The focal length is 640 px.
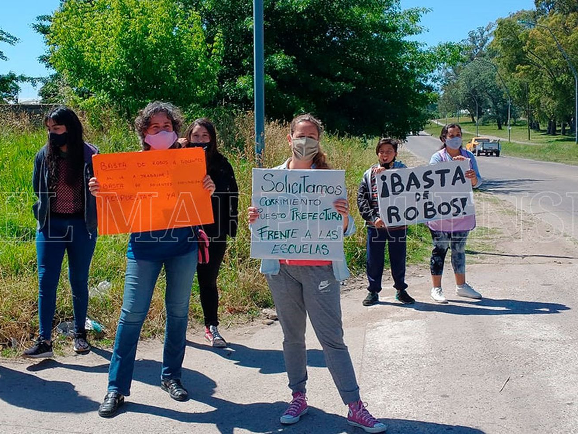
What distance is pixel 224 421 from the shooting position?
161 inches

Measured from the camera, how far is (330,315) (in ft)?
12.7

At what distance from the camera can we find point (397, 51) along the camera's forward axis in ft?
52.4

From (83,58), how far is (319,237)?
8832 mm

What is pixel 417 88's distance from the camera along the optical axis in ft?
56.1

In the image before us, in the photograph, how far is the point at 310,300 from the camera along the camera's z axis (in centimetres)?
390

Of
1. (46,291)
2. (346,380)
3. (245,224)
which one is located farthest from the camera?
(245,224)

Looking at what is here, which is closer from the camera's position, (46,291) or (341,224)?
(341,224)

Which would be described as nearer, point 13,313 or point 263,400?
point 263,400

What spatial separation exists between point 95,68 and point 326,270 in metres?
8.89

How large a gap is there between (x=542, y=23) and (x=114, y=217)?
69905 mm

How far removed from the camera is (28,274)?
6.36 meters

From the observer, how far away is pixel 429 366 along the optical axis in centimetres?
486

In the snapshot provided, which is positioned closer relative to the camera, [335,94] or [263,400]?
[263,400]

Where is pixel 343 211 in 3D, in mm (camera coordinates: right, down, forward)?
(345, -34, 4030)

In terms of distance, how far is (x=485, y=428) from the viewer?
383 centimetres

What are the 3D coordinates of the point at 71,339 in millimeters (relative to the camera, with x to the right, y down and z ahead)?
(-1895, 1068, 5615)

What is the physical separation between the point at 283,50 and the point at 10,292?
10869 mm

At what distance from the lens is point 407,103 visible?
54.9 feet

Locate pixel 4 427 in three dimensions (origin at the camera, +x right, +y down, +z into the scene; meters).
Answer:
(-1.77, 1.31, 4.01)

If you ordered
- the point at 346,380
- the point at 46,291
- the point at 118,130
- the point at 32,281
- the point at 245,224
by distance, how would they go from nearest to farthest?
1. the point at 346,380
2. the point at 46,291
3. the point at 32,281
4. the point at 245,224
5. the point at 118,130

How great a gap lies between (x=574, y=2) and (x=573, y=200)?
5169 centimetres

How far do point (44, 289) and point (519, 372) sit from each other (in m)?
3.69
